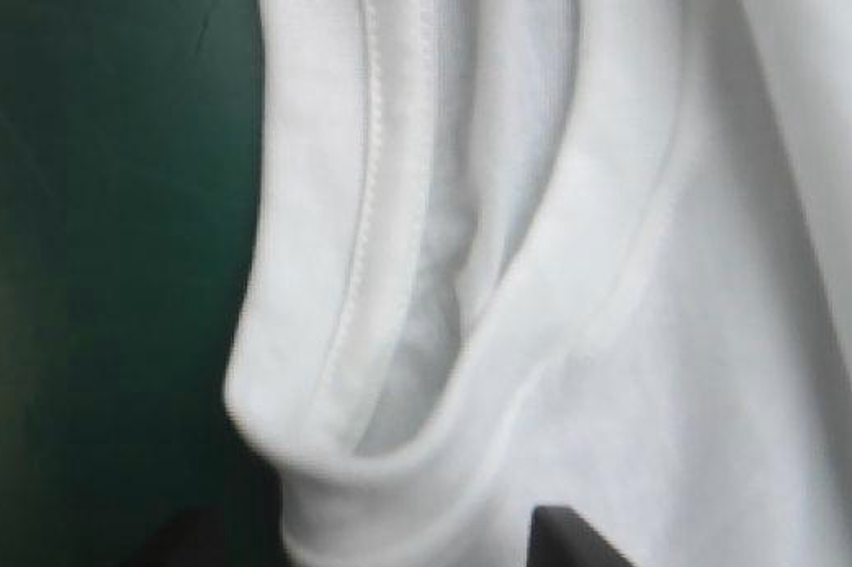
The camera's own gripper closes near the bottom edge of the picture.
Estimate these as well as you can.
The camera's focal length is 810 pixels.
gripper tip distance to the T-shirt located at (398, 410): 3cm.
